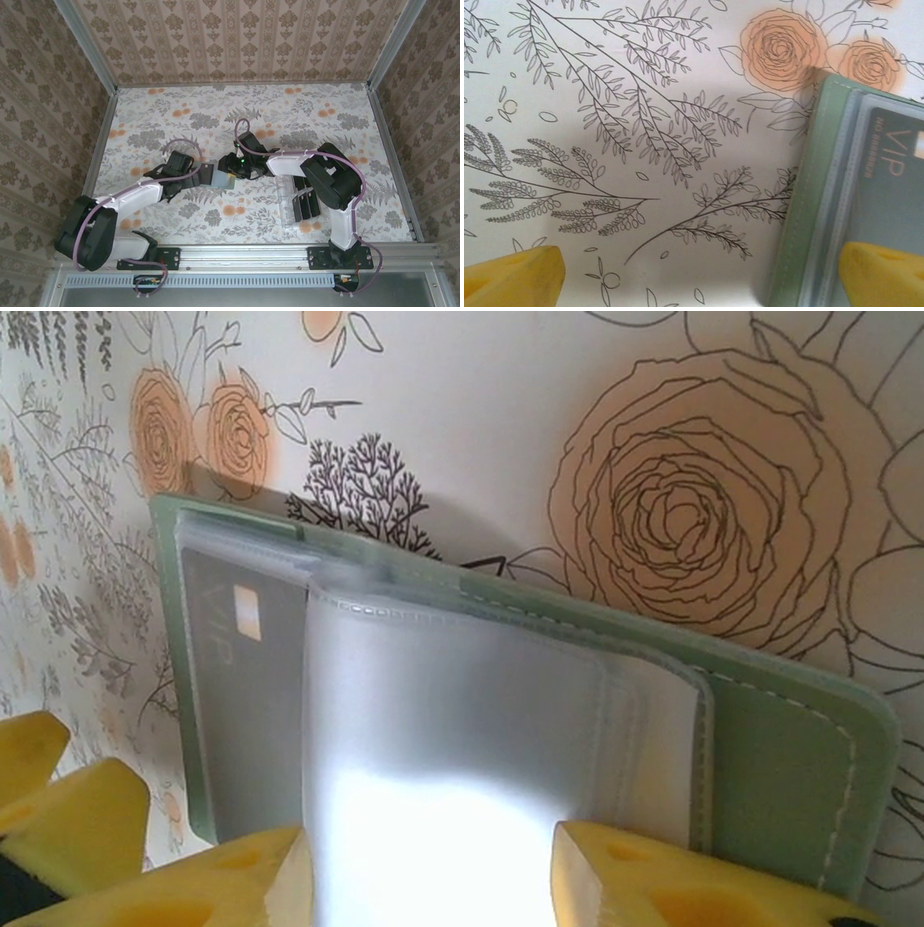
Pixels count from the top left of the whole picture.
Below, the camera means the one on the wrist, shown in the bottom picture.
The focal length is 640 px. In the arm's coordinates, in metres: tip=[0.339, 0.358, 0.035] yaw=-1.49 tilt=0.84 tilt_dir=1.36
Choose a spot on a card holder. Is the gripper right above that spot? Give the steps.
Card holder: pixel (788, 766)
Where the gripper would land: (486, 821)
Error right in the picture ≈ 0.040 m
Error up in the picture ≈ 0.021 m
Picture right, in the arm's axes = (cos(yaw), sin(yaw)) = (cos(-1.49), sin(-1.49)) = (0.081, -0.997)
Picture up, in the arm's axes = (-sin(yaw), cos(yaw)) = (0.997, 0.081)
Move = error right * picture right + error up * picture up = 0.040 * (0.081, -0.997) + 0.021 * (0.997, 0.081) = (0.024, -0.038) m
Target = tip + move = (0.339, 0.358) + (0.024, -0.038) = (0.363, 0.320) m
Distance to move = sqrt(0.024^2 + (-0.038)^2) = 0.045 m
Lined up (within 0.02 m)? 0.045 >= 0.02, so no
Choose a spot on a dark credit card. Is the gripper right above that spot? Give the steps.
Dark credit card: pixel (242, 692)
Where the gripper would land: (486, 821)
Error right in the picture ≈ -0.067 m
Error up in the picture ≈ 0.006 m
Picture right, in the arm's axes = (cos(yaw), sin(yaw)) = (cos(-1.49), sin(-1.49)) = (0.081, -0.997)
Picture up, in the arm's axes = (-sin(yaw), cos(yaw)) = (0.997, 0.081)
Move = error right * picture right + error up * picture up = -0.067 * (0.081, -0.997) + 0.006 * (0.997, 0.081) = (0.001, 0.067) m
Target = tip + move = (0.339, 0.358) + (0.001, 0.067) = (0.340, 0.425) m
Distance to move = sqrt(0.001^2 + 0.067^2) = 0.067 m
Lined up (within 0.02 m)? 0.067 >= 0.02, so no
